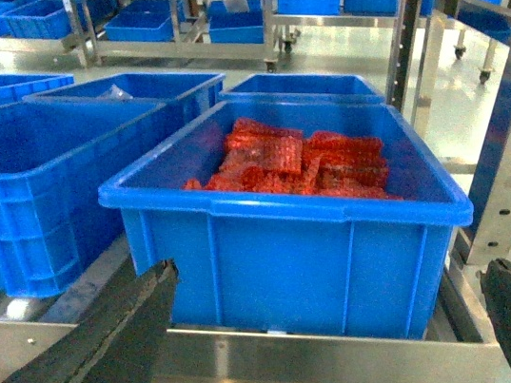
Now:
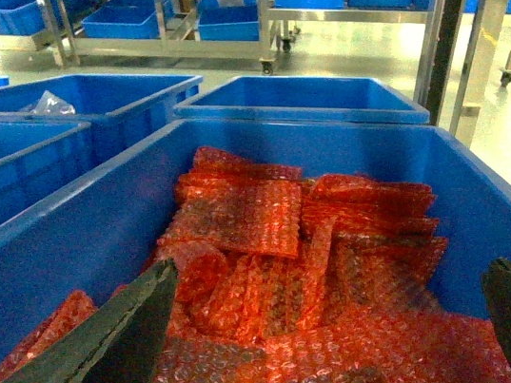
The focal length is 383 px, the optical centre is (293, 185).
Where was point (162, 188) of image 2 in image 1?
[215, 143]
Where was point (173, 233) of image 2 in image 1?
[228, 163]
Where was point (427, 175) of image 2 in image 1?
[380, 135]
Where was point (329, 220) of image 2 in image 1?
[319, 156]
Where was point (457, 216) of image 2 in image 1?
[392, 152]
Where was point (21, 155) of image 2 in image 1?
[140, 118]
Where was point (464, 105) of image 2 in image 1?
[420, 97]
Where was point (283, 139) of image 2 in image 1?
[290, 113]
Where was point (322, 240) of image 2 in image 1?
[314, 165]
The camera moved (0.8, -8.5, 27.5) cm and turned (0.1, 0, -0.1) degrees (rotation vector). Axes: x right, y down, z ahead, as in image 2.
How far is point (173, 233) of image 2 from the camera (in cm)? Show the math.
Same point in image 1: (228, 163)
Lens distortion: small
With the camera's turn undone = (228, 163) rotated by (-0.1, 0, 0.1) degrees = (228, 164)
Disparity in y = 164 - 233 = -69 px
Pixels from centre = 164 - 185 = -21 px
Depth = (focal length × move down - pixels from centre × move ahead) / disparity = (383 × (-8.5) - (-21) × 27.5) / (-69) = (-3255.5 - (-577.5)) / (-69) = -2678 / (-69) = 38.8 cm
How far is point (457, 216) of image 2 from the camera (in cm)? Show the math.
Same point in image 1: (392, 152)
Lens distortion: small
With the camera's turn undone = (392, 152) rotated by (-0.1, 0, 0.1) degrees = (392, 153)
Disparity in x = 392 - 457 = -65 px
Pixels from centre = 392 - 293 = 99 px
Depth = (focal length × move right - pixels from centre × move ahead) / disparity = (383 × 0.8 - 99 × 27.5) / (-65) = (306.4 - 2722.5) / (-65) = -2416.1 / (-65) = 37.2 cm
